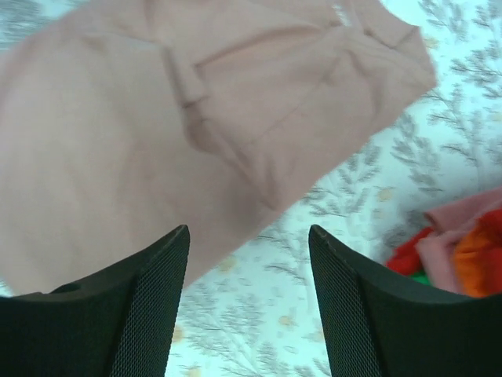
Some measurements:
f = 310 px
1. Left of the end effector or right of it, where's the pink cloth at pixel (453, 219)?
Right.
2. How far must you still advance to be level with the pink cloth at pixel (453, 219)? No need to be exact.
6 cm.
